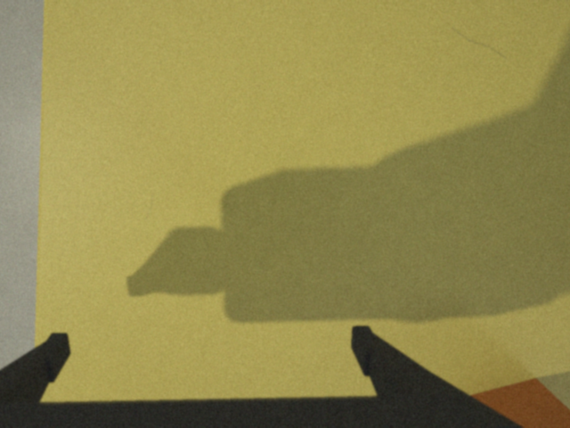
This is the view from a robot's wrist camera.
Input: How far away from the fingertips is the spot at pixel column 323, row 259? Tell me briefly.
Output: Close to 0.060 metres.
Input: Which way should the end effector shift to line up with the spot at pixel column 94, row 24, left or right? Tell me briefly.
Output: From what I can see, left.
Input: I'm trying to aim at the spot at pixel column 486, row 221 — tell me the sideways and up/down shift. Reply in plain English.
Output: 0.111 metres to the right and 0.034 metres up, then it's aligned.
